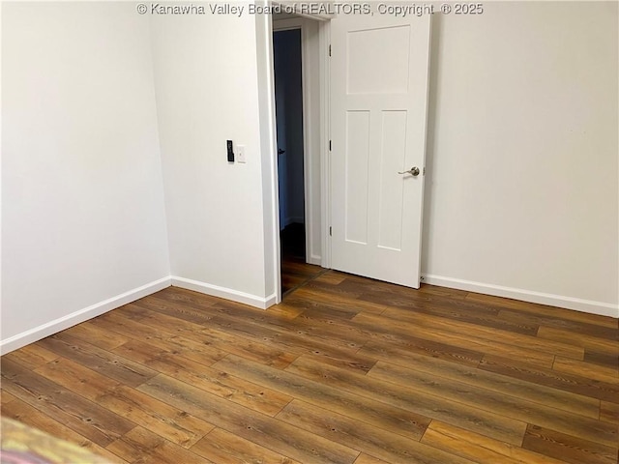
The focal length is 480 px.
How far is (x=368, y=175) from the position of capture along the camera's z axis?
12.2ft

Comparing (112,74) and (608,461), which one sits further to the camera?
(112,74)

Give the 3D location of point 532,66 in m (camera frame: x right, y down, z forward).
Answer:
(1.45, -1.08, 3.09)

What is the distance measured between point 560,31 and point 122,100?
114 inches

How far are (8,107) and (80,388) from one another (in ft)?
5.24

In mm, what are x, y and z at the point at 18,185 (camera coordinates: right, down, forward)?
(-1682, -271, 2756)

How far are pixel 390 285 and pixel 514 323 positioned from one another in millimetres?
978

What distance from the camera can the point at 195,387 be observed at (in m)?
2.47

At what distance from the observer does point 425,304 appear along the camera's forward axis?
3445mm

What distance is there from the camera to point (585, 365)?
2.62 metres

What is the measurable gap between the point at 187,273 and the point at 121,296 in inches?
20.4

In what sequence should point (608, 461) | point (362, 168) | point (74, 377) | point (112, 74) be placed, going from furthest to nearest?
1. point (362, 168)
2. point (112, 74)
3. point (74, 377)
4. point (608, 461)

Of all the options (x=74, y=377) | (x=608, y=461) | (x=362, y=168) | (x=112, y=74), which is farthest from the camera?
(x=362, y=168)

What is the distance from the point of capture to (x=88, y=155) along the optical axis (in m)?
3.12

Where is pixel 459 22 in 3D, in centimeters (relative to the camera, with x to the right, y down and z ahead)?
(103, -143, 326)

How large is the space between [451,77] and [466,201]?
89cm

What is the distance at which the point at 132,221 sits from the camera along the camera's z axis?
11.4 feet

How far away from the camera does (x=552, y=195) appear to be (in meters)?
3.21

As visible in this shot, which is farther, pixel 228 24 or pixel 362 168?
pixel 362 168

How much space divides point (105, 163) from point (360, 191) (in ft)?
6.18

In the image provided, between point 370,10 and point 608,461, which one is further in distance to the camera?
point 370,10

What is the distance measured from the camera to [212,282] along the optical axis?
3.65 meters

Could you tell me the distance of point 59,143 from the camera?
293cm
